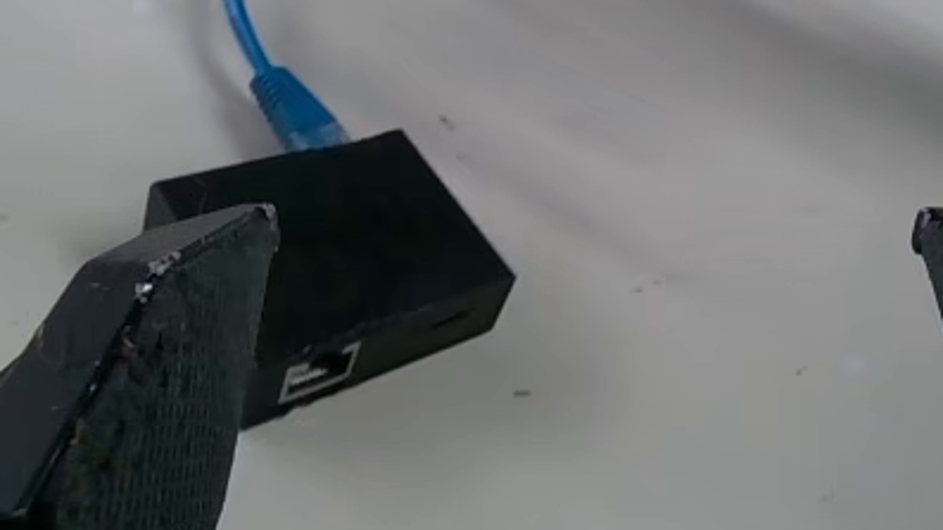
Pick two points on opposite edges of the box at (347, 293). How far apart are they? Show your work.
Real size ≈ 4.5 cm
Opposite edges: (289, 152), (380, 374)
Size in the image = √((380 − 289)² + (374 − 152)²) = 240 px
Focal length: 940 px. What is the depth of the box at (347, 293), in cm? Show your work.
Distance = focal length × real size / size in the image = 940 × 4.5 / 240 = 17.6 cm
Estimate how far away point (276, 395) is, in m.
0.15
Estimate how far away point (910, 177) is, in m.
0.27
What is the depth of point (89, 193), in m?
0.17
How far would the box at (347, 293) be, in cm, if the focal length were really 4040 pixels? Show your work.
Distance = focal length × real size / size in the image = 4040 × 4.5 / 240 = 75.8 cm
